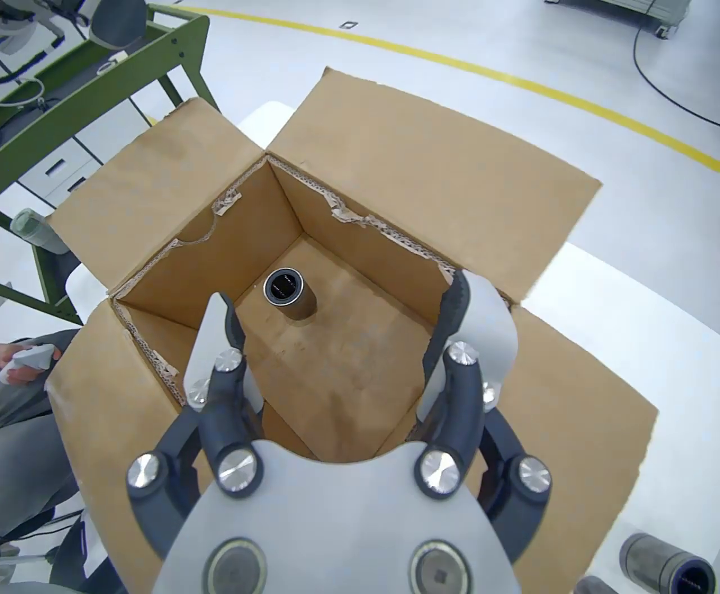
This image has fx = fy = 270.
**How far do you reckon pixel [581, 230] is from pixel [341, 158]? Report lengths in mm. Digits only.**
1282

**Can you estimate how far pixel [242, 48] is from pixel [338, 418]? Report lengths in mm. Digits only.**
2592

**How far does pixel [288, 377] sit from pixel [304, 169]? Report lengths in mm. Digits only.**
256

